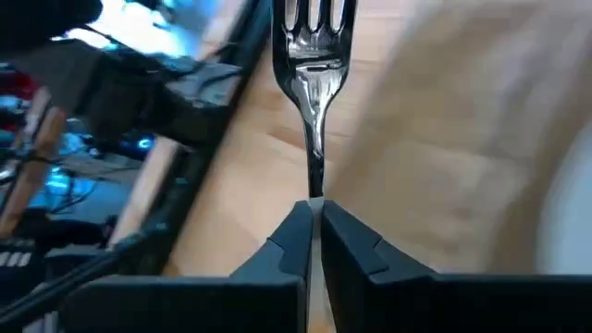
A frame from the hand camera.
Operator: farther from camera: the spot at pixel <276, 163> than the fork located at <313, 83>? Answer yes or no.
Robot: yes
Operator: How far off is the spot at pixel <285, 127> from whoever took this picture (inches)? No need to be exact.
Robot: 12 inches
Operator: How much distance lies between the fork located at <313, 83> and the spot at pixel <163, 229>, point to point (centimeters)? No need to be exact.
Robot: 35 centimeters
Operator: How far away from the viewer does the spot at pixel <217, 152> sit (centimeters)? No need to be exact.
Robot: 39 centimeters
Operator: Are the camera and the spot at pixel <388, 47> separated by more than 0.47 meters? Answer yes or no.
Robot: no
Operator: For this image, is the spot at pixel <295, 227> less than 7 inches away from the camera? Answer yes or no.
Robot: yes
